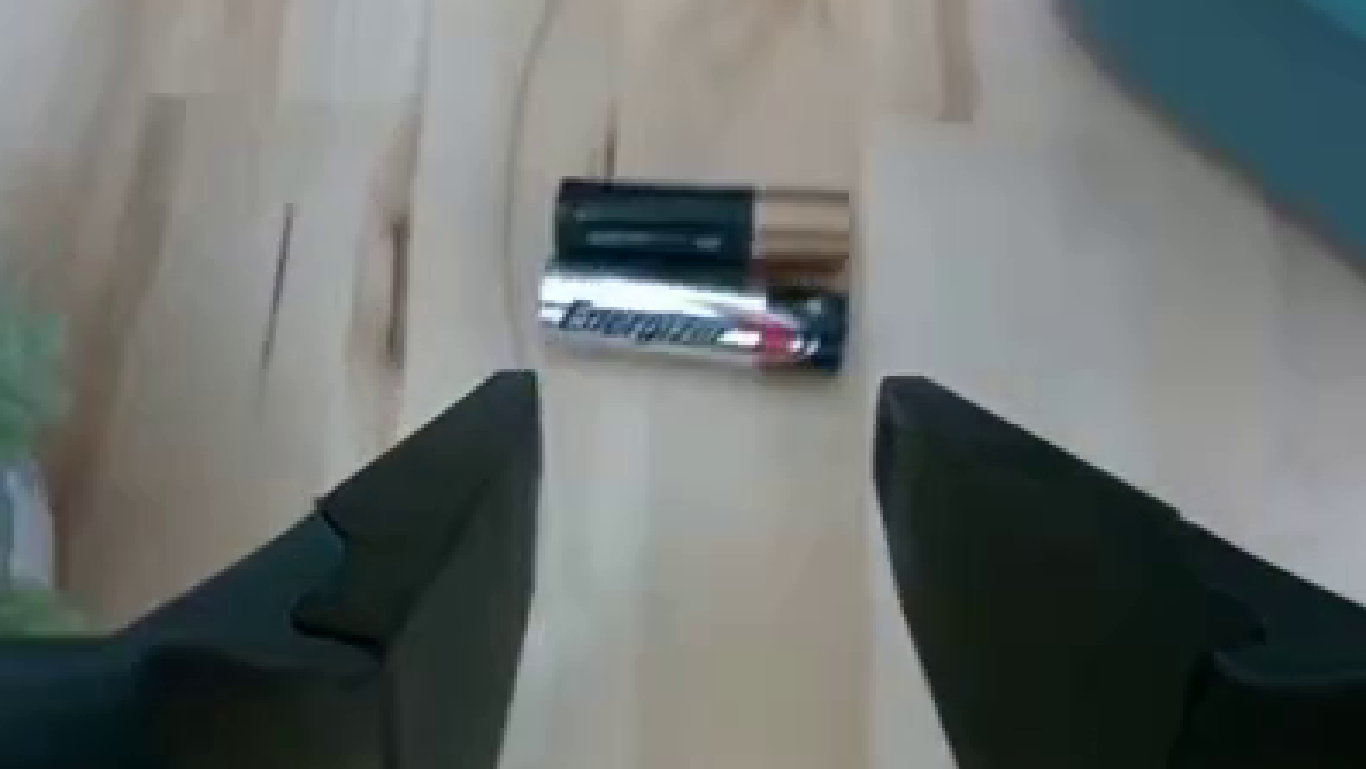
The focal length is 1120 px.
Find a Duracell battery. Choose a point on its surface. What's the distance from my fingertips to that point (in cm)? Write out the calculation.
Where the fingertips would meet: pixel (714, 423), depth: about 11.0 cm
Duracell battery: pixel (781, 229), depth: about 18.0 cm
Ahead = object depth - fingertip depth = 18.0 - 11.0 = 7.0 cm
Right of the fingertips: about 1.7 cm
Down from the fingertips: about -1.9 cm
Straight-line distance = sqrt(ahead^2 + right^2 + down^2) = sqrt(7.0^2 + 1.7^2 + (-1.9)^2) = 7.4 cm
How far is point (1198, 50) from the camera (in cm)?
17.2
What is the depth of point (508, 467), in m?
0.084
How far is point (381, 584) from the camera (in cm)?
6.4
